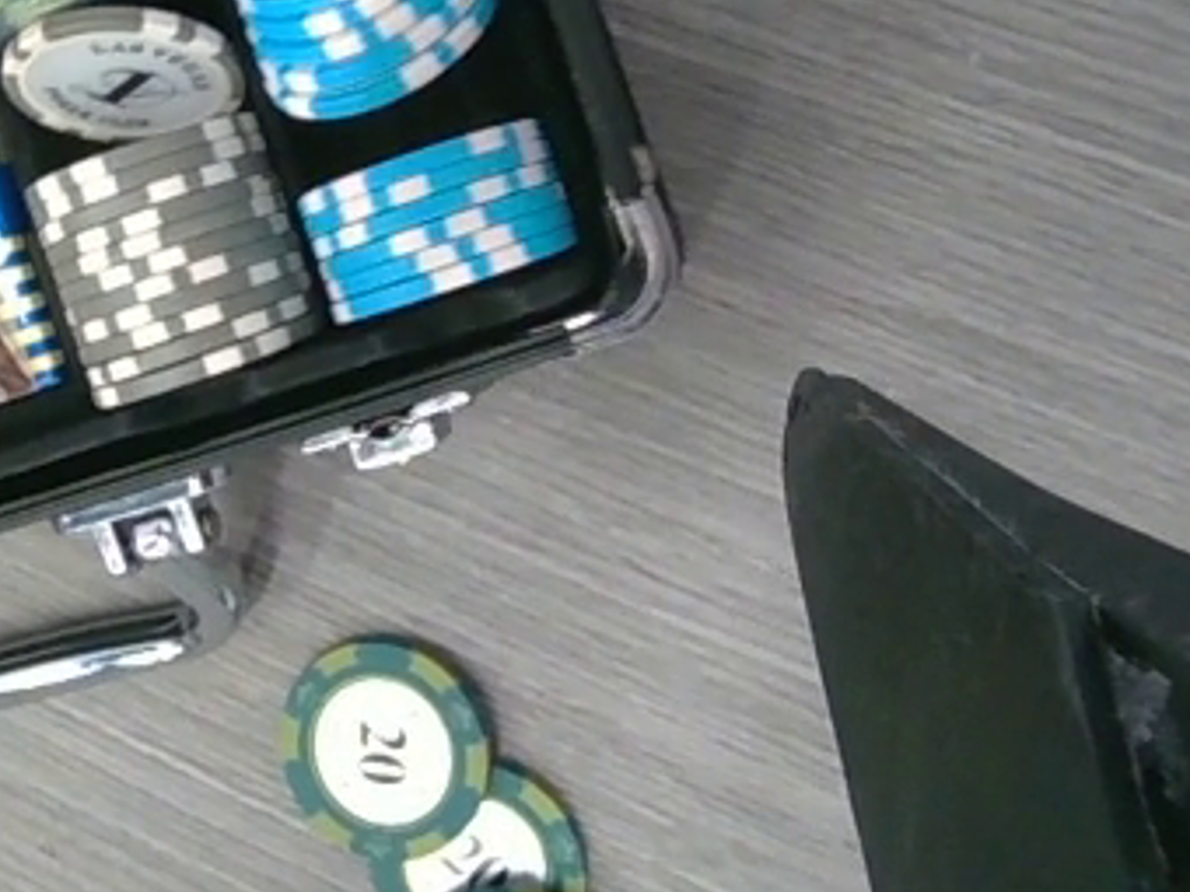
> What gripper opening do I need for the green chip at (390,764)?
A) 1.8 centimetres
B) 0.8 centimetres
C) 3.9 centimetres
C) 3.9 centimetres
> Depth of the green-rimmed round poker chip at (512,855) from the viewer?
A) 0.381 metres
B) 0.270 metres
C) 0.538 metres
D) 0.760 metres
B) 0.270 metres
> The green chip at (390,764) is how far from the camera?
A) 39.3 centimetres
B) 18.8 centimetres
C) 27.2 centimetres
C) 27.2 centimetres
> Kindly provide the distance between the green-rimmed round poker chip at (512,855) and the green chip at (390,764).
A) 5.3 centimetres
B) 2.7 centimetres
B) 2.7 centimetres
